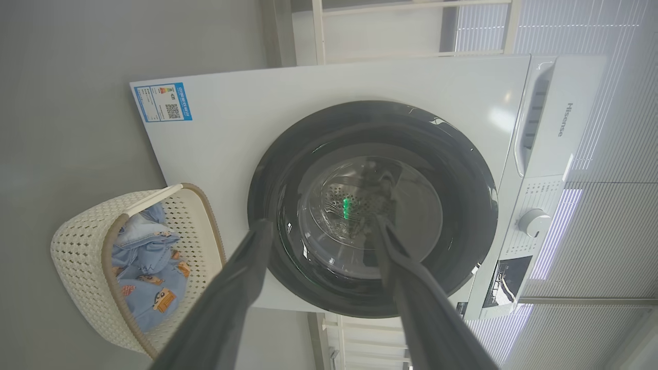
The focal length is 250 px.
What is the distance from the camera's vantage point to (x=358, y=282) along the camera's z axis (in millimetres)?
553

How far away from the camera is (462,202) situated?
0.432 meters

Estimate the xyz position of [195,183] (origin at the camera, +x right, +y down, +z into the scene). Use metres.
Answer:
(-0.277, 0.010, 0.524)

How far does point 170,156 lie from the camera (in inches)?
19.88

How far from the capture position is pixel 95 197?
0.411m

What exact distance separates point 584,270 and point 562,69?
1719 mm

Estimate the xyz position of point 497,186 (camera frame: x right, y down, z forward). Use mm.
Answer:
(294, 13, 435)

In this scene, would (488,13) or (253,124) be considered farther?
(488,13)

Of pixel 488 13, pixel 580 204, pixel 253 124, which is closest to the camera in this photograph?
pixel 253 124

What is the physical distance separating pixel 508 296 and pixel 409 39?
0.984 m

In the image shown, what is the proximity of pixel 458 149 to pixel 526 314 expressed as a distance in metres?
1.901

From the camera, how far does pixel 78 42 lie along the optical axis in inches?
14.79

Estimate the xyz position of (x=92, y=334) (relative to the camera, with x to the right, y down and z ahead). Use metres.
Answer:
(-0.392, 0.259, 0.396)

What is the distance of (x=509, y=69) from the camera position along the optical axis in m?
0.354

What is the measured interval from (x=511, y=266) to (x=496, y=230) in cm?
10.7

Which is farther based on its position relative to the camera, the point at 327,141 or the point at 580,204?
the point at 580,204

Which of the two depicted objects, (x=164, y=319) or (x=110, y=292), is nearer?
(x=110, y=292)

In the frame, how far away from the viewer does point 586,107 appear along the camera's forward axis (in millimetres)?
368

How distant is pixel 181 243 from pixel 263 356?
0.847 m

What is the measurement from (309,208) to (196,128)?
0.269m

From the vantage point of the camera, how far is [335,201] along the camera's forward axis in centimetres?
53.3

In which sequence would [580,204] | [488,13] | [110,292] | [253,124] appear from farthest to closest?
[580,204] → [488,13] → [253,124] → [110,292]

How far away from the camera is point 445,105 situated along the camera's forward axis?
1.272ft
